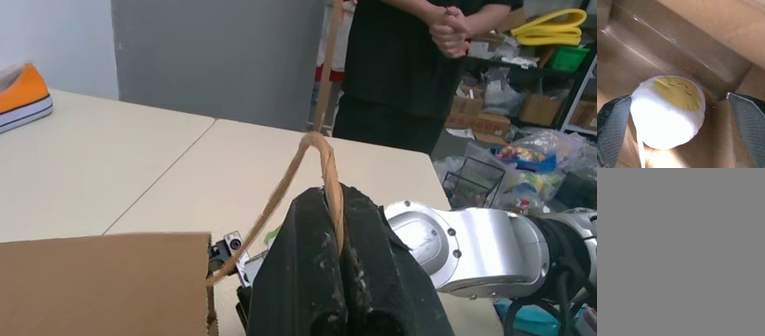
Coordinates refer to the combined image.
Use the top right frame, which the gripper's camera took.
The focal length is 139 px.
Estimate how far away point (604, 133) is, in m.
0.066
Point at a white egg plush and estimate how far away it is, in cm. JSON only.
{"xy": [669, 112], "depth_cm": 9.6}
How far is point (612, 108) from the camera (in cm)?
7.7
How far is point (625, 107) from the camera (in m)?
0.091
